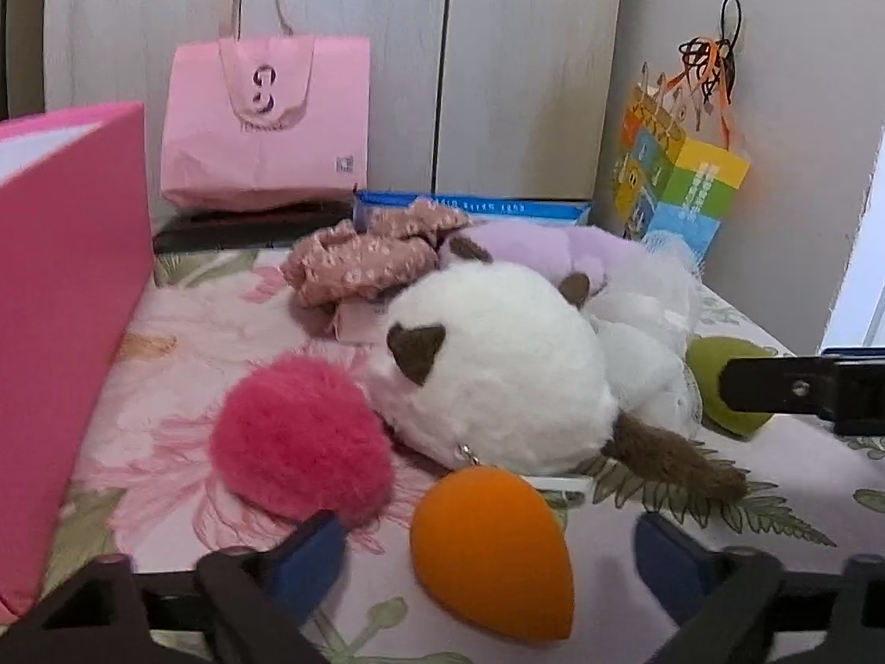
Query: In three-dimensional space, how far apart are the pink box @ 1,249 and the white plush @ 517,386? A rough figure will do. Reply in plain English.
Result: Straight-line distance, the pink box @ 1,249 to the white plush @ 517,386: 0.16 m.
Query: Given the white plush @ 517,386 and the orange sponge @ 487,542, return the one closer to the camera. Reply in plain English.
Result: In this photo, of the white plush @ 517,386 and the orange sponge @ 487,542, the one closer to the camera is the orange sponge.
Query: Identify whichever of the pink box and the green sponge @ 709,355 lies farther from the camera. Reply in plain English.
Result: When the pink box and the green sponge @ 709,355 are compared by camera distance, the farther is the green sponge.
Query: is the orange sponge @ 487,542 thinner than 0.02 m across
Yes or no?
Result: No.
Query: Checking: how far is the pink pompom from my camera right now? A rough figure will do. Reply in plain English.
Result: The range from the camera to the pink pompom is 0.16 m.
